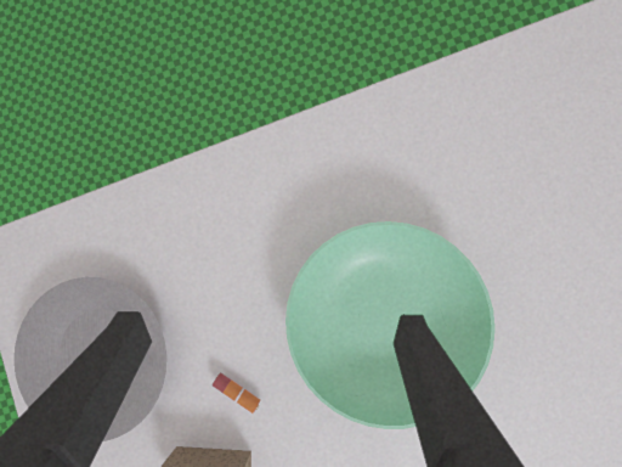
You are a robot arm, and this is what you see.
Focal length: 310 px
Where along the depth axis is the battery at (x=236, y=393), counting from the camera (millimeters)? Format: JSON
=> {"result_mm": 305}
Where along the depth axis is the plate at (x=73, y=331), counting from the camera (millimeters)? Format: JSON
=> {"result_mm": 331}
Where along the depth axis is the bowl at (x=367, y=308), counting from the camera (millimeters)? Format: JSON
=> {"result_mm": 306}
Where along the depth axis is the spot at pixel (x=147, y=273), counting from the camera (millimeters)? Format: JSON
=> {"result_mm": 331}
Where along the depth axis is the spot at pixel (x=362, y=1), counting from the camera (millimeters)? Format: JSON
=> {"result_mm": 1085}
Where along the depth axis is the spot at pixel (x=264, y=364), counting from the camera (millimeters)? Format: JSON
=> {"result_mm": 317}
